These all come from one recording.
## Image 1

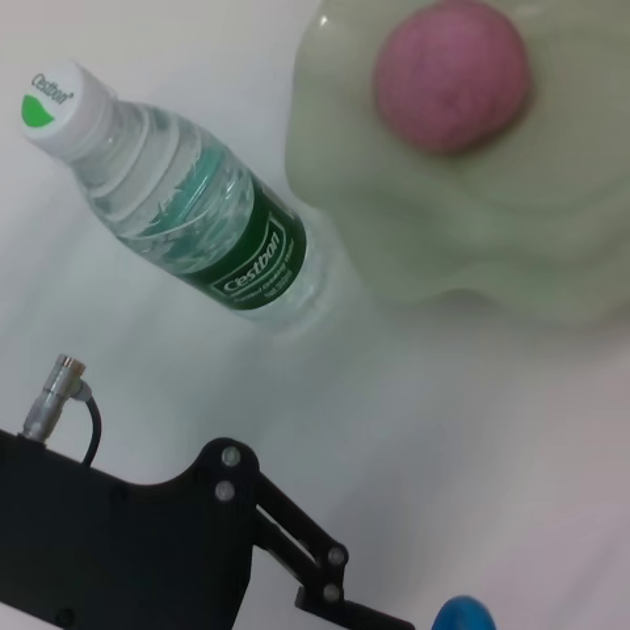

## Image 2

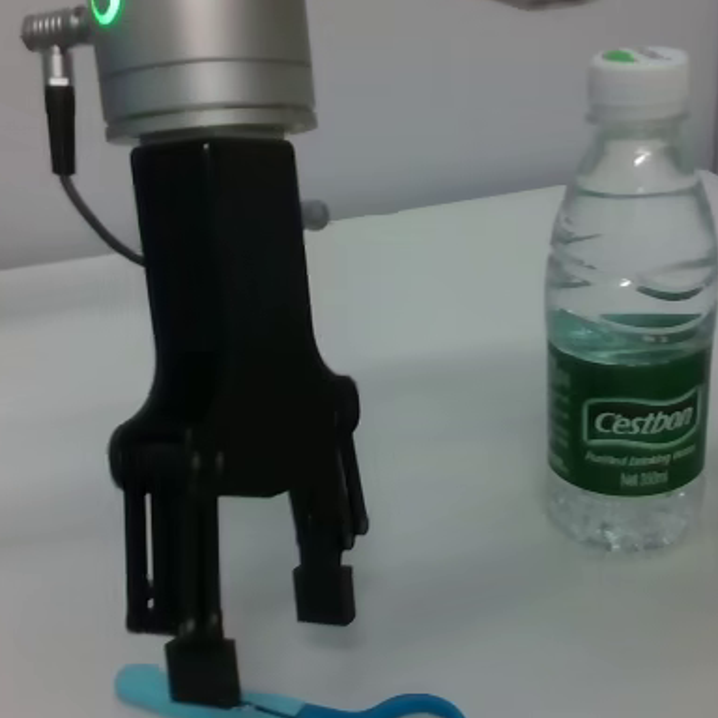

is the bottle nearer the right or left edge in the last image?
right
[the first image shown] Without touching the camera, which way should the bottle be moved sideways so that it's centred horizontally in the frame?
right
